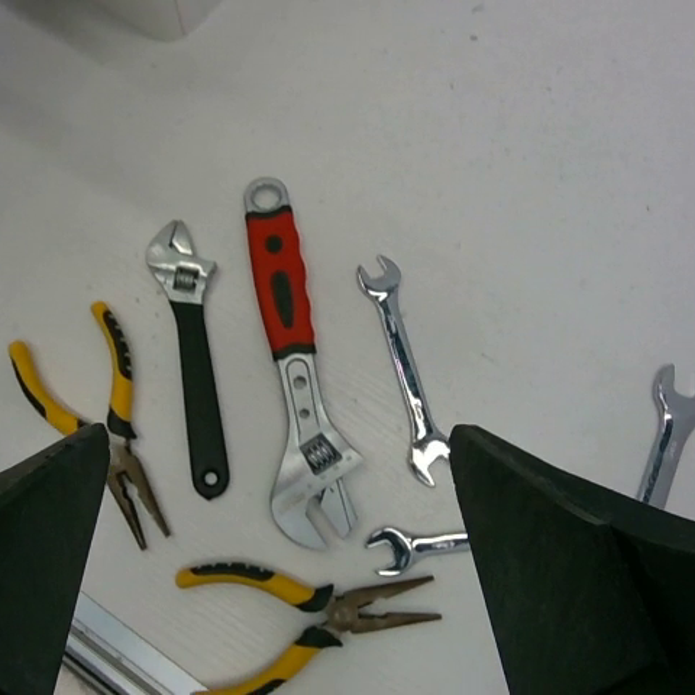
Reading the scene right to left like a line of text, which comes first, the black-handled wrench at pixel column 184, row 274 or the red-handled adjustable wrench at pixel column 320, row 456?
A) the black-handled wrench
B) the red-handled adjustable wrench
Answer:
B
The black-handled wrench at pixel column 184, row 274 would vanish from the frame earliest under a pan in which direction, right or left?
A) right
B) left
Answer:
A
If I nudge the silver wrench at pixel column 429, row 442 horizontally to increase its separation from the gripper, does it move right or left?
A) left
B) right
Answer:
B
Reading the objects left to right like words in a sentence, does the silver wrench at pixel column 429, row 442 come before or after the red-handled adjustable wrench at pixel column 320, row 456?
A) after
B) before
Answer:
A
